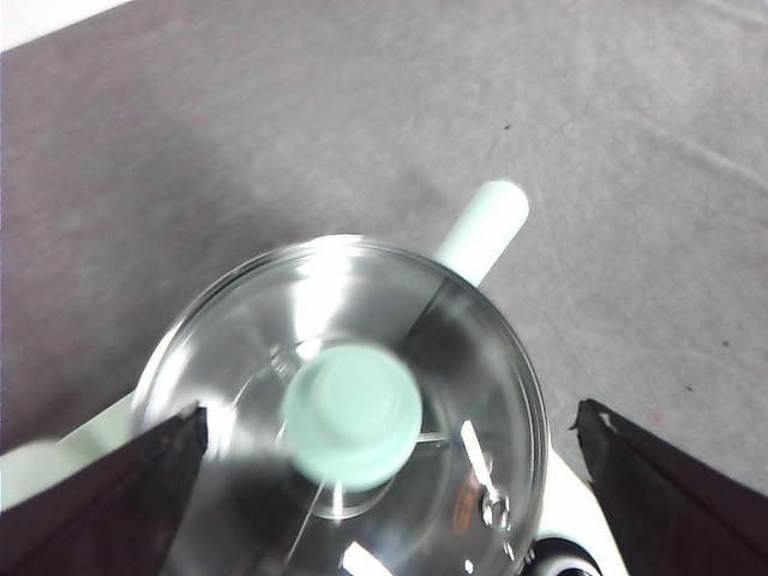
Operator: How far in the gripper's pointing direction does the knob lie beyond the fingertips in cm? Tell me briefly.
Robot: 4.1 centimetres ahead.
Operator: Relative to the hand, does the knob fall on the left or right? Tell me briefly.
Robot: left
